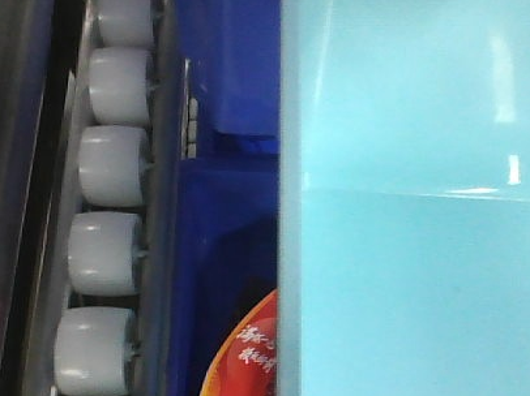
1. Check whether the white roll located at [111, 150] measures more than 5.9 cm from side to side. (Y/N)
N.
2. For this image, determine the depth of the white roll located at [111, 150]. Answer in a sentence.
The z-distance from the camera to the white roll located at [111, 150] is 27.0 cm.
